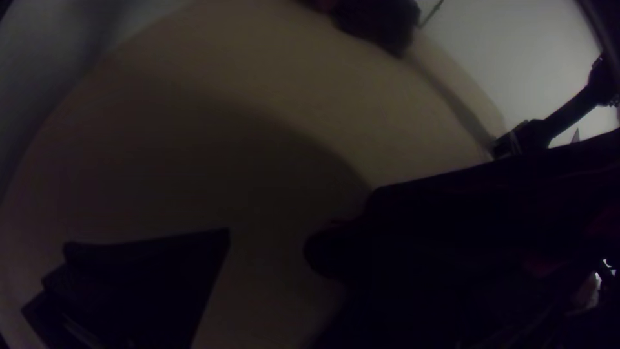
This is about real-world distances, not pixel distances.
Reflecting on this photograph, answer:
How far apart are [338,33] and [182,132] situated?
29.4 centimetres

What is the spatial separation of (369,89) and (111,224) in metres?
0.338

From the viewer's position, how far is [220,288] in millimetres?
158

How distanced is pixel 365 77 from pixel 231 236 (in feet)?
0.877

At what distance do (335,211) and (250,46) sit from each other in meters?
0.228

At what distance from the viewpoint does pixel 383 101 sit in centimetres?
27.4

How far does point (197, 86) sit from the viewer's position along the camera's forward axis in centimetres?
21.2

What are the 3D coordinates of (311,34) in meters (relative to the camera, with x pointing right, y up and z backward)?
(0.026, 0.221, -0.290)

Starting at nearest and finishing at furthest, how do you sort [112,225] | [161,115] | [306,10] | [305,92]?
1. [112,225]
2. [161,115]
3. [305,92]
4. [306,10]

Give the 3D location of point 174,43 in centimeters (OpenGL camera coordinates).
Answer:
(-16.0, 18.1, -22.6)

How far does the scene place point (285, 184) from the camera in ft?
0.660

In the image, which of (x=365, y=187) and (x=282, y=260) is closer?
(x=282, y=260)

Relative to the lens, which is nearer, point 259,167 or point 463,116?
point 259,167

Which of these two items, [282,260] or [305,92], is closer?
[282,260]

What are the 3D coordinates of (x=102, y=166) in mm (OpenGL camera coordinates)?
(-190, 12, -159)

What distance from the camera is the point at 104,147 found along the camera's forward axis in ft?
0.541

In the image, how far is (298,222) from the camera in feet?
0.631

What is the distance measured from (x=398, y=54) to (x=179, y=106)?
0.373 m

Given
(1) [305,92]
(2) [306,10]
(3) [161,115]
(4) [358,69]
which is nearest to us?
(3) [161,115]

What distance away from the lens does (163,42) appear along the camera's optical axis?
0.223 meters

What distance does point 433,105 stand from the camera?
0.311 metres

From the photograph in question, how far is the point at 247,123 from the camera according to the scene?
0.695ft

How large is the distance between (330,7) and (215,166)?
357 millimetres
